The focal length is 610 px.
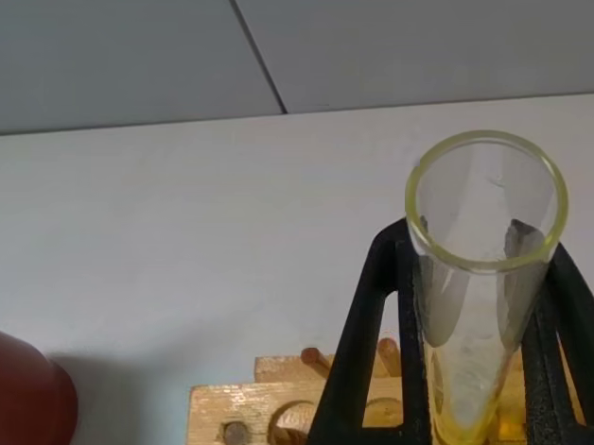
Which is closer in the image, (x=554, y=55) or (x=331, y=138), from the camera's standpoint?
(x=554, y=55)

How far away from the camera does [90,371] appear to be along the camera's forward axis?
0.347 m

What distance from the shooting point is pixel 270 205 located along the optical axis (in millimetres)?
365

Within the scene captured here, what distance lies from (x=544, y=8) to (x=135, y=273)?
0.860 feet

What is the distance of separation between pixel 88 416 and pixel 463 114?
0.265 m

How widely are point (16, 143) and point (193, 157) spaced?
12.6cm

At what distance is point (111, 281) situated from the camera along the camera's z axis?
370mm

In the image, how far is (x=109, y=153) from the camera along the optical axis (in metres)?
0.415

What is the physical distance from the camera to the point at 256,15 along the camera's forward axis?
0.318 metres

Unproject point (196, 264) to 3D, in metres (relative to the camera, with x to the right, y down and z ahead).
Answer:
(-0.055, 0.024, 0.360)

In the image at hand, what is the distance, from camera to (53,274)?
1.258 feet

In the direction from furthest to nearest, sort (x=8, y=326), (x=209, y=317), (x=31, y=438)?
1. (x=8, y=326)
2. (x=209, y=317)
3. (x=31, y=438)

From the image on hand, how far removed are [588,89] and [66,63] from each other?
0.971 ft

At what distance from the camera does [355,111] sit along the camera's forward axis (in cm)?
37.9

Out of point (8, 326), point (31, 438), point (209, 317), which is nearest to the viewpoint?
point (31, 438)

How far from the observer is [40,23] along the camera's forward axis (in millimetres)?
344

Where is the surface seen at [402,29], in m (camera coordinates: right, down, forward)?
(0.055, -0.099, 0.315)

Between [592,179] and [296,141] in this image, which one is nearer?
[592,179]

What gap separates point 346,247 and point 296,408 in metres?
0.131

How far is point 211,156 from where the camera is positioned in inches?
15.48

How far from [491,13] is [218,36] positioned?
0.140 m

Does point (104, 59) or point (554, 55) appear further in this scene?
point (104, 59)

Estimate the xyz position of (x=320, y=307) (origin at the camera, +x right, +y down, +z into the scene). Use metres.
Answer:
(0.013, 0.045, 0.327)
